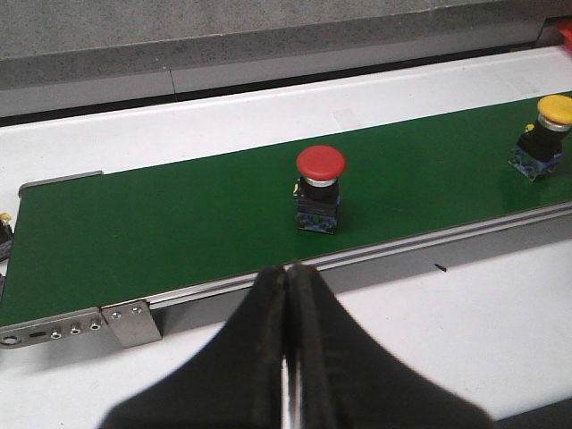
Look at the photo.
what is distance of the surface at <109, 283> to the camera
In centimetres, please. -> 35.3
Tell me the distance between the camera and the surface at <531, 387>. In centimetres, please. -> 36.2
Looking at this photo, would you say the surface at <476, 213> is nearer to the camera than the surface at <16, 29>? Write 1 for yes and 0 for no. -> 1
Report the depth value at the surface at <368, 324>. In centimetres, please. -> 40.1
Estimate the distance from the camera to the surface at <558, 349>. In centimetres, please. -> 38.1
